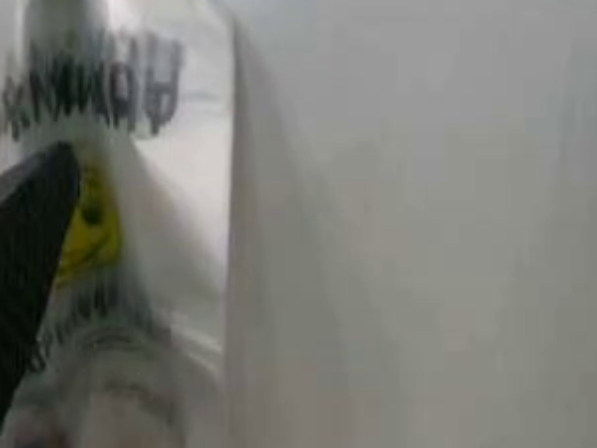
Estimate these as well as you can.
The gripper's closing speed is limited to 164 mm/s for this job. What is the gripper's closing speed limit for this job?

The gripper's closing speed limit is 164 mm/s.

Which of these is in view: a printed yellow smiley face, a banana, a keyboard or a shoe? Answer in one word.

Face

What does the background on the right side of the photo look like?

A plain, pale grey surface

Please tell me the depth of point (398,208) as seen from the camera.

21.1 in

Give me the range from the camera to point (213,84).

18.6 in

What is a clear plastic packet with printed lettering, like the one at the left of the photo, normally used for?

It is normally used to hold and protect a product while showing what is inside.

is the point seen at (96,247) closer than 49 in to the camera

yes

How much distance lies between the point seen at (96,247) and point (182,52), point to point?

6.0 in

